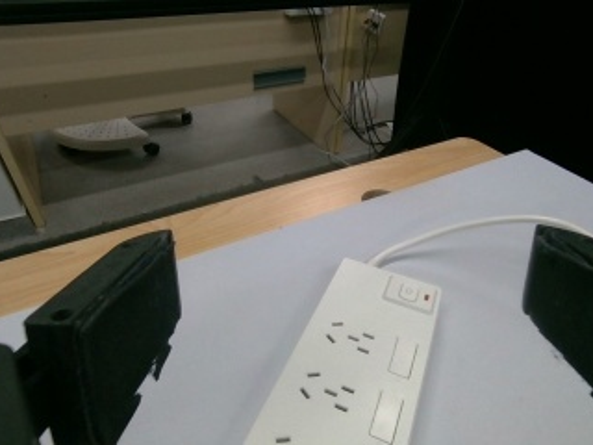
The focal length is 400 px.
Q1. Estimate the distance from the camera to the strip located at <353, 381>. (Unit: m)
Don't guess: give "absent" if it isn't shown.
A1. 0.25

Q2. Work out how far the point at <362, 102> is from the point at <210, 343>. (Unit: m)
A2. 1.58

